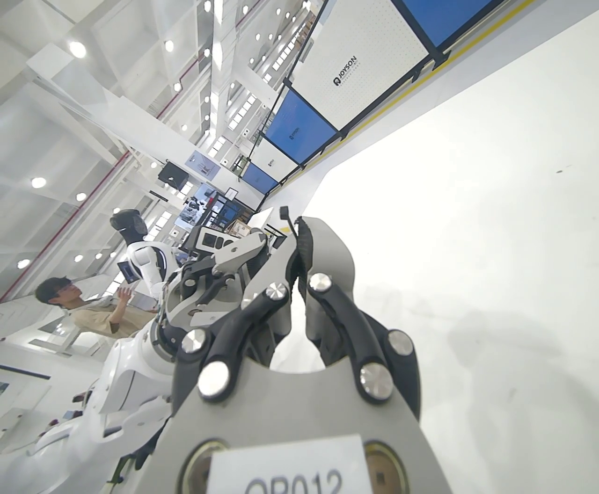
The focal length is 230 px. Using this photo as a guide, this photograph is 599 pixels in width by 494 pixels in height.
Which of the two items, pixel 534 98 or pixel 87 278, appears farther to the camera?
pixel 87 278

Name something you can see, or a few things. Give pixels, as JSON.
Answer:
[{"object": "thin black zip tie", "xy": [286, 219]}]

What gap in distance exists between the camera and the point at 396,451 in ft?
0.158

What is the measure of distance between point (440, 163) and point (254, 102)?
6.653 metres

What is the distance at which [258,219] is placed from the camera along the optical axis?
186.8 centimetres

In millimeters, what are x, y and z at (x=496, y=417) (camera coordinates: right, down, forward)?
(122, 116, 133)

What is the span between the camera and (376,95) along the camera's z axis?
2.317 metres

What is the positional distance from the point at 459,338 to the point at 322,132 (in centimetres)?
334.0

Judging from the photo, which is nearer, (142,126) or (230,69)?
(142,126)

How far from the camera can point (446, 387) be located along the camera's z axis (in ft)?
0.528

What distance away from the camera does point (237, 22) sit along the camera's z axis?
4.737 m

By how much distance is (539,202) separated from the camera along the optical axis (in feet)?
0.586

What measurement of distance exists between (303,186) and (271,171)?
4.999 feet

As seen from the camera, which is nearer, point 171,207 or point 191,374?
point 191,374

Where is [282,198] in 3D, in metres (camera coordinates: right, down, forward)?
(-0.383, -0.721, 4.143)

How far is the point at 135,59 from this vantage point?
12.551 feet

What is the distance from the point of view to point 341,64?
7.212 ft

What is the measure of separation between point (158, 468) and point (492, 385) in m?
0.194
